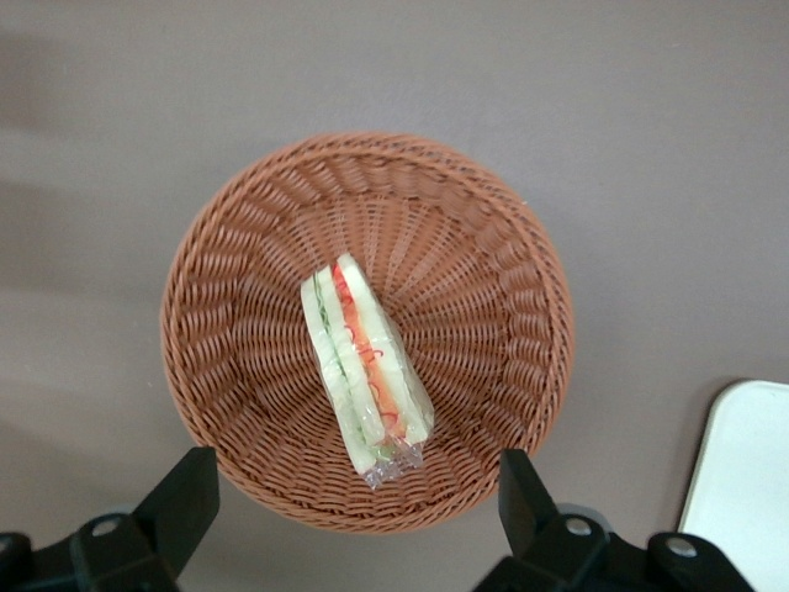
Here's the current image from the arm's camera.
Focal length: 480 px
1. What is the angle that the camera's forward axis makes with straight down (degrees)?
9 deg
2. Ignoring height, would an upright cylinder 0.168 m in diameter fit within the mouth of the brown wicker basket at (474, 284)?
yep
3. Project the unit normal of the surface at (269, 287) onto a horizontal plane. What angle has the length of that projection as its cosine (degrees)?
86 deg
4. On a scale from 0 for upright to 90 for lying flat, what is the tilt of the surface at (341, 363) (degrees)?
49 deg
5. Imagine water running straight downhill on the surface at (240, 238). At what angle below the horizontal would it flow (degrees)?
62 deg
